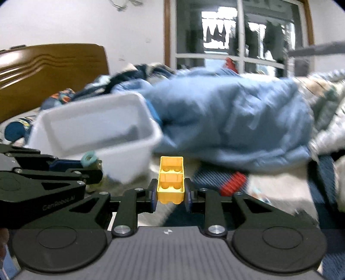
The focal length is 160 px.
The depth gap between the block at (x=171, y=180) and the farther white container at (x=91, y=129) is 10.4in.
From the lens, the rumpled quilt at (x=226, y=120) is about 14.0in away.
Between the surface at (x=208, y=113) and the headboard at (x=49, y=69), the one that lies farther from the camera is the headboard at (x=49, y=69).
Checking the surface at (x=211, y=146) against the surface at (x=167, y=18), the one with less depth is the surface at (x=211, y=146).
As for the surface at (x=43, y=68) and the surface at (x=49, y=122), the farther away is the surface at (x=43, y=68).
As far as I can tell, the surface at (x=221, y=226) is 2.3in from the camera.
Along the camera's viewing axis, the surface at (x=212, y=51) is 87.3in out.
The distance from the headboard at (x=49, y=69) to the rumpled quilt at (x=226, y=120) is 58.0in.
